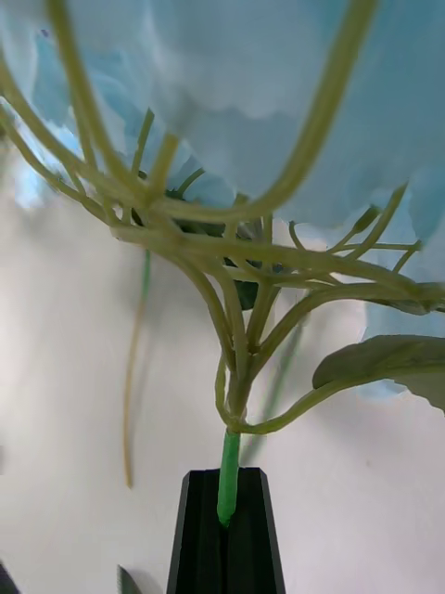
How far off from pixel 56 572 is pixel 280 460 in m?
0.226

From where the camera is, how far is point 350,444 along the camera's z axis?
0.662ft

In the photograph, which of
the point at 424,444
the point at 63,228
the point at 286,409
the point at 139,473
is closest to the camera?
the point at 424,444

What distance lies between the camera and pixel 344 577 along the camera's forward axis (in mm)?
195

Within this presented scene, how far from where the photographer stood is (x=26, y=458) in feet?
1.084

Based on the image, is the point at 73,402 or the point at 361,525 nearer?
the point at 361,525

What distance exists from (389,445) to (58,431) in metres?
0.263

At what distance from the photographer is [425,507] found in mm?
181

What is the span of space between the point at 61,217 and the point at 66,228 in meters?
0.015

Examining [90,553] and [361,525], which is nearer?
[361,525]

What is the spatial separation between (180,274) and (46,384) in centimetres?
16.9

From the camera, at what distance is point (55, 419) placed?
31.9 cm

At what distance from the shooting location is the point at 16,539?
12.75 inches

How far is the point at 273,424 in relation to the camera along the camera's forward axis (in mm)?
219

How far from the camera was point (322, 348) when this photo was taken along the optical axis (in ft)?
0.710

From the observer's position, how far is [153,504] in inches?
10.18

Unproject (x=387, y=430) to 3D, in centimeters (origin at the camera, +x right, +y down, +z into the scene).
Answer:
(9.1, 7.1, 19.4)

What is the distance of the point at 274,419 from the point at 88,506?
0.588 ft

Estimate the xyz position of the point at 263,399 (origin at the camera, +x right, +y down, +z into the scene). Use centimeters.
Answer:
(2.9, 6.4, 22.9)

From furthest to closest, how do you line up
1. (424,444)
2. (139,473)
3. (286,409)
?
(139,473) > (286,409) > (424,444)

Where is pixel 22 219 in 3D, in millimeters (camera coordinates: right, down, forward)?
(-205, -83, 381)

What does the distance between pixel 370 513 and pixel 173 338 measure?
0.161m
